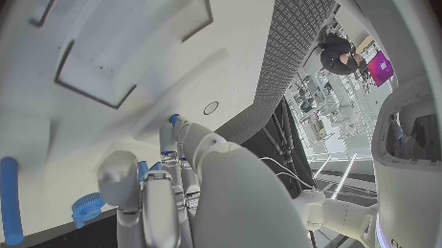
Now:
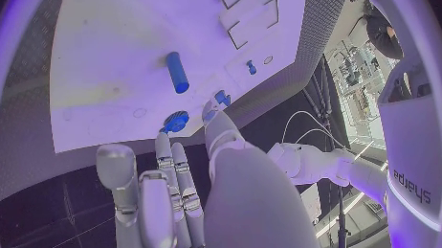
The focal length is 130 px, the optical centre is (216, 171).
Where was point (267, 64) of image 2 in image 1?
[210, 114]
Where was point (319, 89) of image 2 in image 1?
[279, 126]
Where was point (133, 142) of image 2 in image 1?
[47, 229]
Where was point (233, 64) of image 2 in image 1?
[144, 127]
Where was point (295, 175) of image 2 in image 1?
out of view
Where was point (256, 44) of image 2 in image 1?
[179, 86]
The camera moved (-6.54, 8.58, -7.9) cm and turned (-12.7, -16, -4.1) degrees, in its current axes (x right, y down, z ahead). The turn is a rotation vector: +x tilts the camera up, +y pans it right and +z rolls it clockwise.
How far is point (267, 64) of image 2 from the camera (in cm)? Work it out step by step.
Same point in image 1: (210, 114)
Lens distortion: too large to triangulate
Depth: about 23.6 cm
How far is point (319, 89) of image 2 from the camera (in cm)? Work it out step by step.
Same point in image 1: (279, 126)
Lens distortion: too large to triangulate
Depth: about 60.9 cm
